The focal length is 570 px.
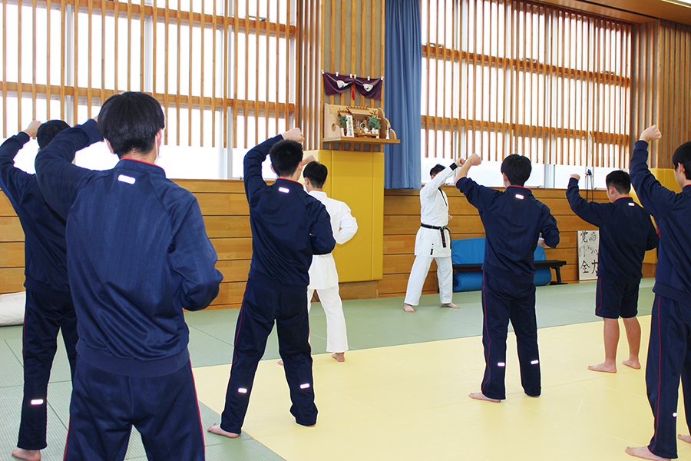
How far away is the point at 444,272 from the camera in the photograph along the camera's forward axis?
268 inches

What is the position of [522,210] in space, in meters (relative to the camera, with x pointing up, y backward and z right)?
(0.12, -3.52, 1.09)

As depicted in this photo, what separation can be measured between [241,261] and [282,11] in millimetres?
3200

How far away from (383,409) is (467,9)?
7094 millimetres

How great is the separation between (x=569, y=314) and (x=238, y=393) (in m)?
4.70

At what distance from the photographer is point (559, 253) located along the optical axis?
9.42m

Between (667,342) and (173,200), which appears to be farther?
(667,342)

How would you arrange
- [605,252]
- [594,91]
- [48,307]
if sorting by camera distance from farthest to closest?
[594,91] → [605,252] → [48,307]

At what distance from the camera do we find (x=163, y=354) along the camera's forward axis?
153cm

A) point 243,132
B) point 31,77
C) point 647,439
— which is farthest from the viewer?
point 243,132

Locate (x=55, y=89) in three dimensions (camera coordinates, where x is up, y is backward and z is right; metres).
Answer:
(1.48, -6.04, -3.05)

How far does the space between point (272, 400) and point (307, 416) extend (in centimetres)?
51

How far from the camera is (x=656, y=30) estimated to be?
1009cm

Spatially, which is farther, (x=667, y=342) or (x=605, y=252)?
(x=605, y=252)

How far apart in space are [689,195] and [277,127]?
5.36 meters

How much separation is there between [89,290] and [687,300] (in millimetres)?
2448

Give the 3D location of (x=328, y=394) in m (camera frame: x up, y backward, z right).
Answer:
(-1.04, -3.63, -0.11)

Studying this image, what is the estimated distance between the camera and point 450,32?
28.2ft

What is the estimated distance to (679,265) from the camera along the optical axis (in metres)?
2.60

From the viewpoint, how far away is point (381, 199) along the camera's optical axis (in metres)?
7.36

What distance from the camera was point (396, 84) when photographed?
7.66 m

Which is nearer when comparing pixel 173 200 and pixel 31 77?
pixel 173 200

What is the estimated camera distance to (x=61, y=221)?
2398 mm
